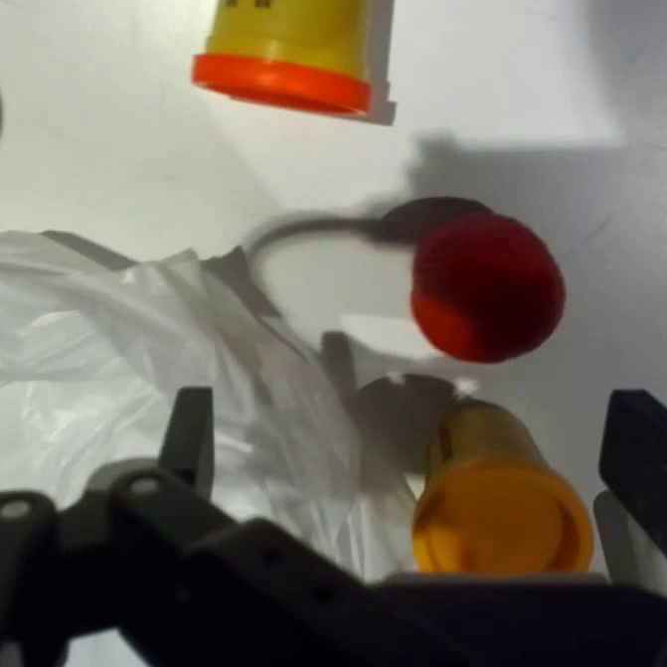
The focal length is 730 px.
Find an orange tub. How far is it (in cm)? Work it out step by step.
Position in the image: (500, 521)
Opposite edges: (423, 488), (573, 488)
Apparent size = 573 - 423 = 150 px
Physical size ~ 3.8 cm
Distance = focal length * physical size / apparent size = 730 * 3.8 / 150 = 18.5 cm
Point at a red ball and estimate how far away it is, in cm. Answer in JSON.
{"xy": [486, 286], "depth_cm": 20.0}
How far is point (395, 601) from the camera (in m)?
0.087
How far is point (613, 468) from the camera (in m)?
0.156
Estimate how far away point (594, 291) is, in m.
0.239
